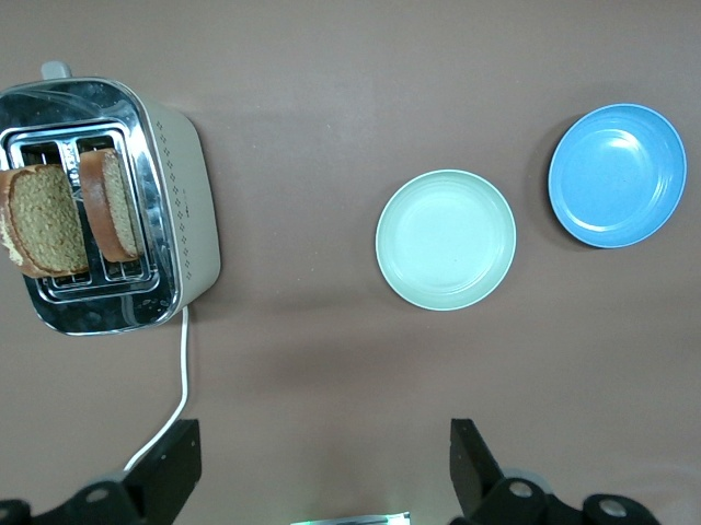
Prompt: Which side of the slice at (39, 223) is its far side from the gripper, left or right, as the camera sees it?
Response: left

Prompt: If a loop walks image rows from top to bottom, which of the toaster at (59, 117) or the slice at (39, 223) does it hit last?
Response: the slice

